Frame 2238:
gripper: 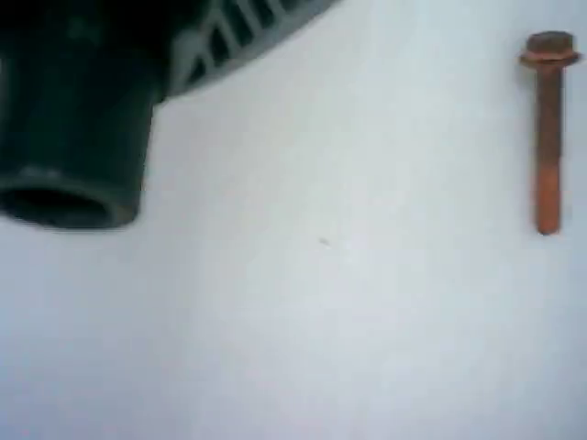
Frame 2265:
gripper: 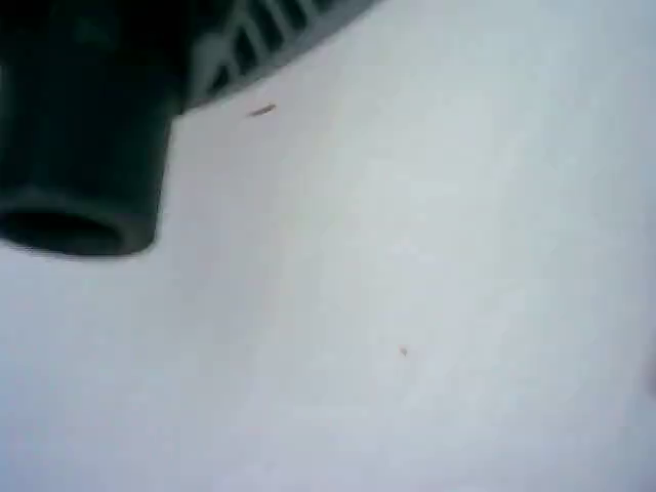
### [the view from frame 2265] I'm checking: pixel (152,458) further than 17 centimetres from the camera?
Yep.

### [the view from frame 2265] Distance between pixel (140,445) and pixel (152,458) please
Approx. 1.0 centimetres.

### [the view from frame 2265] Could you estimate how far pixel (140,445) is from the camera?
Approx. 23.9 centimetres.

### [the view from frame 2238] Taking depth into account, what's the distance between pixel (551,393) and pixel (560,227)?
Approx. 8.6 centimetres.

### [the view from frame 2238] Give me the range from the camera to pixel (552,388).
Approx. 21.2 centimetres.

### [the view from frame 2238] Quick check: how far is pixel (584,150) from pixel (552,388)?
Approx. 12.8 centimetres.

